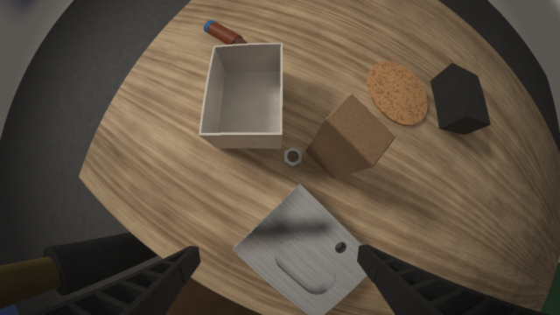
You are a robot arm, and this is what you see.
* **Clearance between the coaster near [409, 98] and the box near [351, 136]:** 7.1 centimeters
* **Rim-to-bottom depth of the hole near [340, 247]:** 1.4 centimeters
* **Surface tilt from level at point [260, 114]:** 0 deg
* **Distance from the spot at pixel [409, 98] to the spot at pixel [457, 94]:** 6.5 centimeters
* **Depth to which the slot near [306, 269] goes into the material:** 0.6 centimeters
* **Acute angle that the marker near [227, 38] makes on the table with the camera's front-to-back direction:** 51 deg
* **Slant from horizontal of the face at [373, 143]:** 0 deg
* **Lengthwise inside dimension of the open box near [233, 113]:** 8.7 centimeters
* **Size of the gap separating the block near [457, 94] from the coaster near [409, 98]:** 1.8 centimeters
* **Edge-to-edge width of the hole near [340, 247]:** 1.1 centimeters
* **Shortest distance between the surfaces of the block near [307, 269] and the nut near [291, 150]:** 1.7 centimeters
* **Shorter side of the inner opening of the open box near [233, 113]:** 6.2 centimeters
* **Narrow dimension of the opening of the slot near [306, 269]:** 3.1 centimeters
